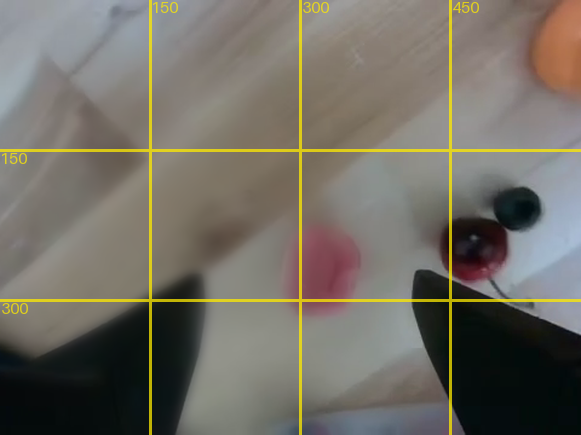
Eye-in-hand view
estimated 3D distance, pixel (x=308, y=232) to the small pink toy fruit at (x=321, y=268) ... 1.5 centimeters
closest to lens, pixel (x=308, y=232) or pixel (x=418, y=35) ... Pixel (x=418, y=35)
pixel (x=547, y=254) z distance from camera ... 16.5 centimeters
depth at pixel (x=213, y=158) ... 13.1 centimeters
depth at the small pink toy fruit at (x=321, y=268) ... 13.7 centimeters
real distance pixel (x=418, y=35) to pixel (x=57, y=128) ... 11.7 centimeters
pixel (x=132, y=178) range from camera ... 13.0 centimeters
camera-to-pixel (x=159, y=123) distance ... 12.4 centimeters
